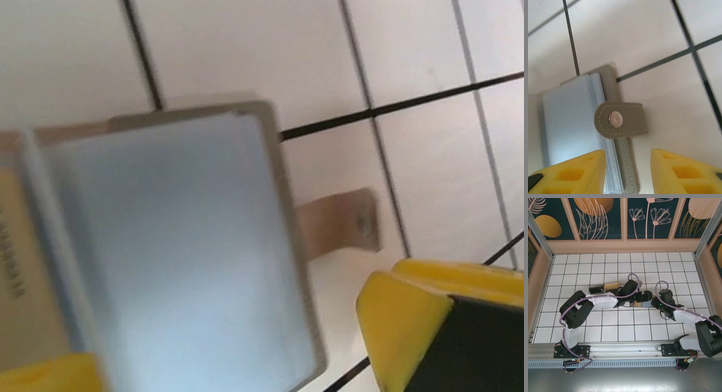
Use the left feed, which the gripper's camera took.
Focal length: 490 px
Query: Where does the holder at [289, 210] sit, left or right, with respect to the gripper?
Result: left
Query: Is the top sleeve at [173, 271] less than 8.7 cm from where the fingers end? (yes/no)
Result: yes
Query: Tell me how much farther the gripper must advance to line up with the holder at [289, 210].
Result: 8.8 cm
